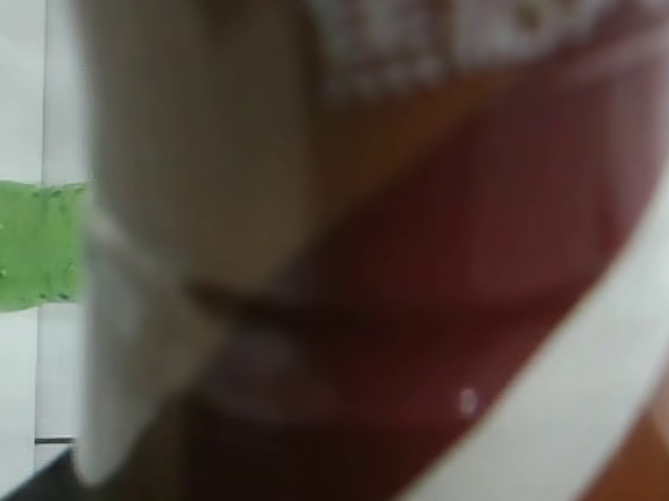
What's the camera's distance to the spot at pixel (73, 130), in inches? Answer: 19
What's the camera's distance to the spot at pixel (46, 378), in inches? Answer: 18
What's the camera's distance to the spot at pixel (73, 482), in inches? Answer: 3
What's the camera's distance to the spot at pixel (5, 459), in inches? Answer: 16
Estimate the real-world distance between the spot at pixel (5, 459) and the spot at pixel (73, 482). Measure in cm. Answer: 36
